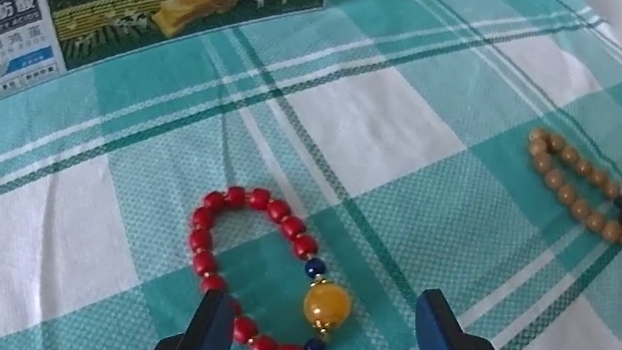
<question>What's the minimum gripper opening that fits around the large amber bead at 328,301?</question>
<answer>1.7 centimeters</answer>
